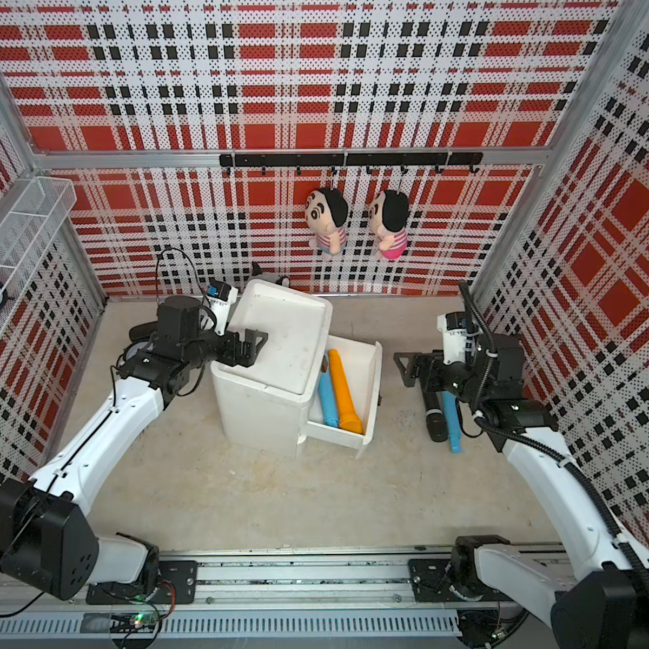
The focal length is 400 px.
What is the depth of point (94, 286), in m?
1.194
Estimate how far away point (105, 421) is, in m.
0.492
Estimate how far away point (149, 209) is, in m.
1.041
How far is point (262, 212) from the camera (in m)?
1.060
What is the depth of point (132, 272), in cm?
121.5
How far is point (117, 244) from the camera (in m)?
1.130
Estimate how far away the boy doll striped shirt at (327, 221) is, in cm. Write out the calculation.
Opposite edges: (327, 187), (327, 255)
Actual span ≈ 16.4 cm
Span in the image = 255 - 187 = 68 px
Distance = focal length * actual span / span in the image = 400 * 16.4 / 68 = 96.5 cm
